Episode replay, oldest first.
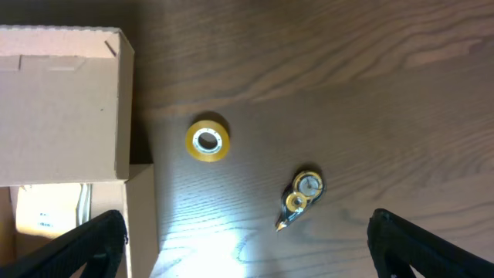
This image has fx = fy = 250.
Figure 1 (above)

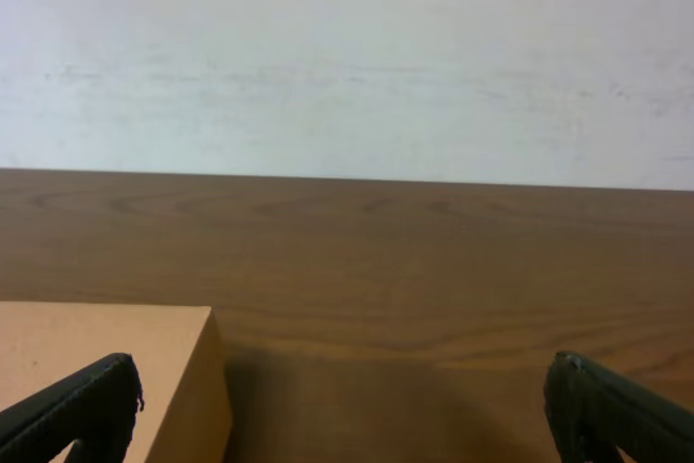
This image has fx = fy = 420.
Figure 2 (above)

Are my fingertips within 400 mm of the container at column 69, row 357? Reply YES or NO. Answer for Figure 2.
YES.
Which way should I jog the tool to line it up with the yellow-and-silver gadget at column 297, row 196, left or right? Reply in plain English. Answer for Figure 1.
To line up with the yellow-and-silver gadget at column 297, row 196, the gripper must shift right.
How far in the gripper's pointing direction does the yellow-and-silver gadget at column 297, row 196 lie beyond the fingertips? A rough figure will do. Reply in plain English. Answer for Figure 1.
The approach depth from the fingertips to the yellow-and-silver gadget at column 297, row 196 is about 210 mm.
